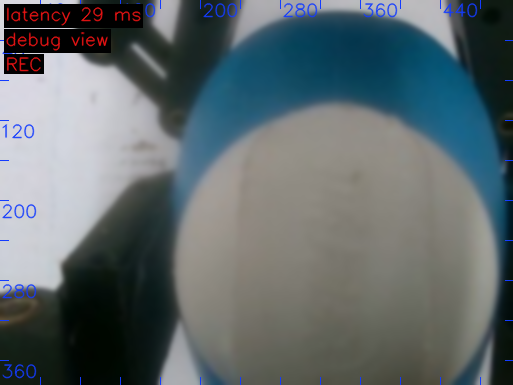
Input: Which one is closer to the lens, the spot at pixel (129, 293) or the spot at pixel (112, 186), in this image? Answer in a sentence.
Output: That's the spot at pixel (129, 293).
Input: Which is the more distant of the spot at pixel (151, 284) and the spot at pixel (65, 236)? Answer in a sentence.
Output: The more distant is the spot at pixel (65, 236).
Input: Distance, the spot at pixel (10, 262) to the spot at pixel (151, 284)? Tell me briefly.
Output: 32.5 centimetres or so.
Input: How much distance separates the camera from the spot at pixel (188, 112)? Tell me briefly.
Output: Around 11.3 centimetres.
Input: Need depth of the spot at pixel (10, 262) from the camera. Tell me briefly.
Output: Depth: 36.5 centimetres.
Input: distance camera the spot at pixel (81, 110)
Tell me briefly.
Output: 35.7 centimetres.
